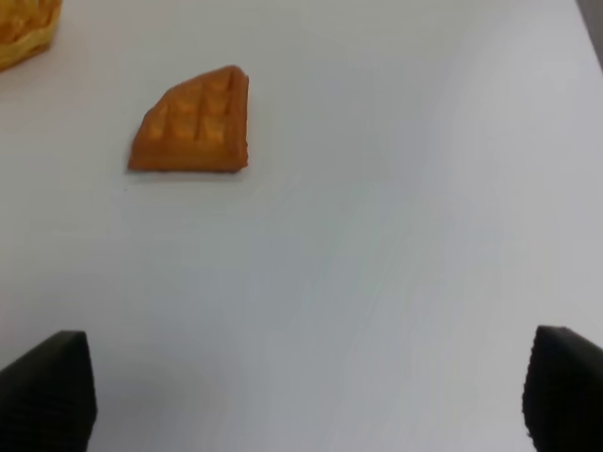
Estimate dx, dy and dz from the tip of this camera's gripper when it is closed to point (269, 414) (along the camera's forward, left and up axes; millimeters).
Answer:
(240, 23, -88)

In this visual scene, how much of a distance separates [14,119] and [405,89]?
0.311 m

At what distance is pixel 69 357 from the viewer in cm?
10.4

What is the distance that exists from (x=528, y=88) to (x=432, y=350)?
243mm

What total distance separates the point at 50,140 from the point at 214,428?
9.90 inches

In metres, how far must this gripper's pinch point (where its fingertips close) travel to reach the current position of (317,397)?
0.257

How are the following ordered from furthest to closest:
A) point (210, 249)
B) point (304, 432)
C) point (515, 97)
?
point (515, 97) > point (210, 249) > point (304, 432)

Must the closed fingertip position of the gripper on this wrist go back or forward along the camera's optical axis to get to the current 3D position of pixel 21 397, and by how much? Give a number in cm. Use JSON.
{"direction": "back", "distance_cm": 3.1}

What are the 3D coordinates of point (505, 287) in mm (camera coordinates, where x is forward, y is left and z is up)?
(400, -140, -42)

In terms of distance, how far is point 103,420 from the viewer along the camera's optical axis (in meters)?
0.357

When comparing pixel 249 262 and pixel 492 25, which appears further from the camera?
pixel 492 25

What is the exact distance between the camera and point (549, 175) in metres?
0.442

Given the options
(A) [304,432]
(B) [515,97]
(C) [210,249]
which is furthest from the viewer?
(B) [515,97]

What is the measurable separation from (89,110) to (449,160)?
0.935 feet

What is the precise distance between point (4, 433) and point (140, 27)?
18.48 inches

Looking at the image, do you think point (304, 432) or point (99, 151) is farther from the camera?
point (99, 151)

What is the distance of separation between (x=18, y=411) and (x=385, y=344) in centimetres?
31.3

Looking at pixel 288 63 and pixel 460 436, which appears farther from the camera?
pixel 288 63

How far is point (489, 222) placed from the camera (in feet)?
1.386

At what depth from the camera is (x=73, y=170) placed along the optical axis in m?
0.432

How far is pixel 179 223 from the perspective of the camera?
1.365ft

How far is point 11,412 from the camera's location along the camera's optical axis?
0.281 feet

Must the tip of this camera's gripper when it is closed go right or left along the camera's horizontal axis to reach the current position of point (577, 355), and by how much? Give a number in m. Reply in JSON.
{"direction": "right", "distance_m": 0.046}

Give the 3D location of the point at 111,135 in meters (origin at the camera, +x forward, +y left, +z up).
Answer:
(0.447, 0.148, 0.071)

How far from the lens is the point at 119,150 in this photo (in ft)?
1.449

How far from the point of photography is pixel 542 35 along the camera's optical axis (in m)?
0.506

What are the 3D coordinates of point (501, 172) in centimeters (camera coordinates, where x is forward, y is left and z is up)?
(44.2, -15.2, 4.1)
